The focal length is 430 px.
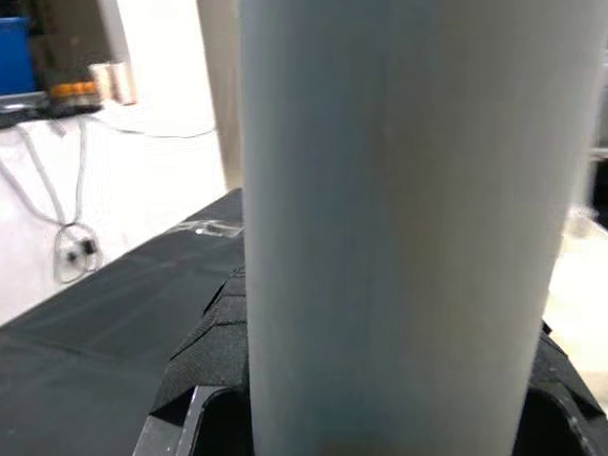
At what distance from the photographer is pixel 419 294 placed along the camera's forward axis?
2.04 inches

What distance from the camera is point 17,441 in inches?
14.15

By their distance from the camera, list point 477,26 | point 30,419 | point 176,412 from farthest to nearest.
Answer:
1. point 30,419
2. point 176,412
3. point 477,26

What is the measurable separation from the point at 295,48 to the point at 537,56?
0.083ft

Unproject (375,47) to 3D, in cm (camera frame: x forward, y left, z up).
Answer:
(4.3, -0.7, 1.9)

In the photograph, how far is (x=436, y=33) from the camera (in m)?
0.04

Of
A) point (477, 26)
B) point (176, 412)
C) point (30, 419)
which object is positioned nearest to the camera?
point (477, 26)

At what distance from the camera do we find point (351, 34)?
43 millimetres

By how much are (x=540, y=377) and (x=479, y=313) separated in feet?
0.09

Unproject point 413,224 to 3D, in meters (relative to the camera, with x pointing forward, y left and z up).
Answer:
(0.049, -0.013, 0.000)

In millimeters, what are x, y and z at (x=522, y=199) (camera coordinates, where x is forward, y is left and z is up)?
(48, -25, 3)

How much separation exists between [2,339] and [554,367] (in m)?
0.59

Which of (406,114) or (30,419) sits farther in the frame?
(30,419)

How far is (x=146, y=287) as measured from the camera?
60.4cm

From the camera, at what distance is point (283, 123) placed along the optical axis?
49mm

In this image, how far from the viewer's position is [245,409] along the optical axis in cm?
6.3

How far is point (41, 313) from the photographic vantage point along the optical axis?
1.803 feet

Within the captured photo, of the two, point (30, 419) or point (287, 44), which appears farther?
point (30, 419)

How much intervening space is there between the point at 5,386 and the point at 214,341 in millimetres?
468

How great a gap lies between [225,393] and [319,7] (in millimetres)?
52

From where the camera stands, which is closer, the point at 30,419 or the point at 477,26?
the point at 477,26

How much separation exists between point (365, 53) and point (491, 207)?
0.073ft

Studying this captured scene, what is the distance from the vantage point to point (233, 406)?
0.206ft
